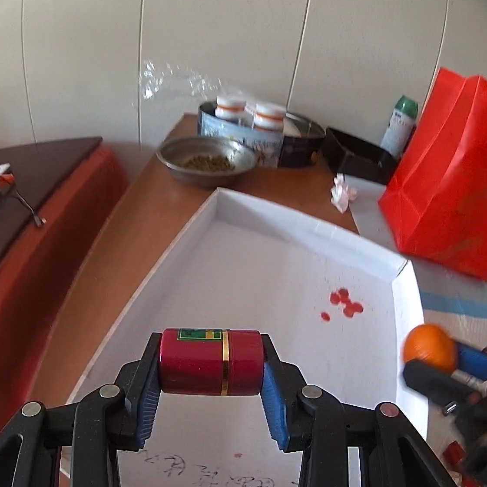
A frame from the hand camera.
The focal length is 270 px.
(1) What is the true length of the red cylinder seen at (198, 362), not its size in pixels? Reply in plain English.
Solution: I'd guess 3.9 centimetres.
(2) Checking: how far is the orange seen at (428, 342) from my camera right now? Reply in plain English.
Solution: 10.6 centimetres or so.
